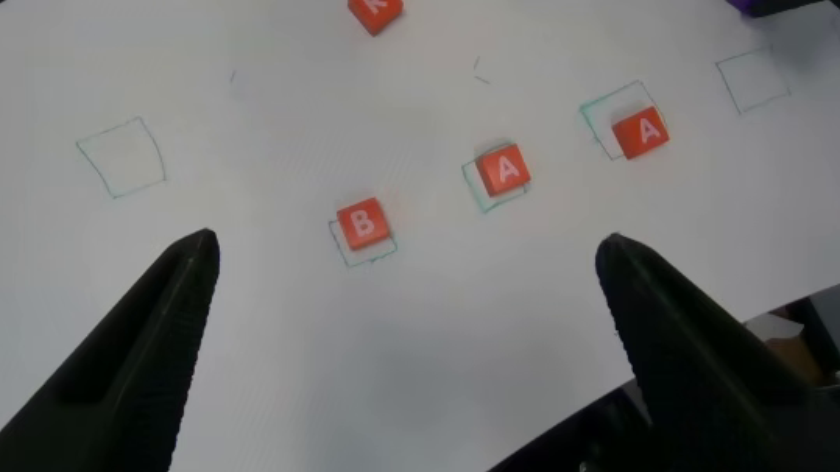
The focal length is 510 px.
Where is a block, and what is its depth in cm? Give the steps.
Pixel: (642, 134)
Endpoints: (632, 117), (649, 150)
Apparent size = √((649 − 632)² + (150 − 117)²) = 37 px
Real size ≈ 2.8 cm
Distance from the camera = focal length × real size / apparent size = 510 × 2.8 / 37 = 38.6 cm
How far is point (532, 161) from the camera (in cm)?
38.7
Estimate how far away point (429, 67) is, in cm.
38.3
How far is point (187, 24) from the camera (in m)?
0.370
